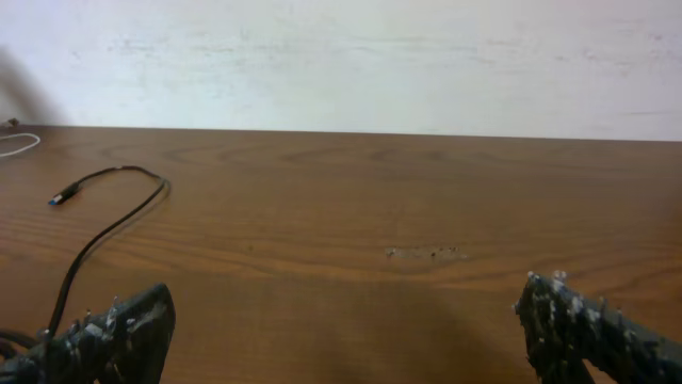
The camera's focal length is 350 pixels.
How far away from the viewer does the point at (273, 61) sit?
55.5 cm
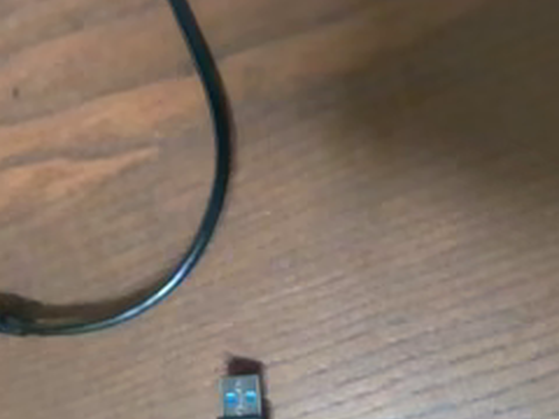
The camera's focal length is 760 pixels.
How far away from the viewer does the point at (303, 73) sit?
23.7 cm
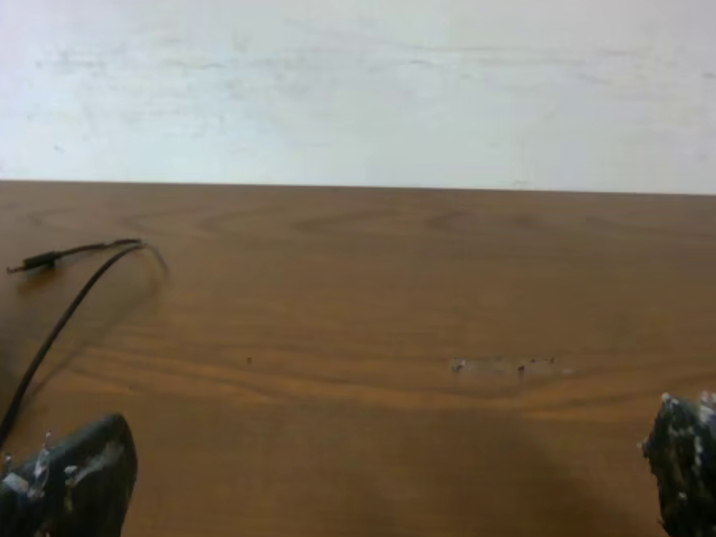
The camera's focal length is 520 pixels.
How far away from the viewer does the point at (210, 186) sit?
62.3 cm
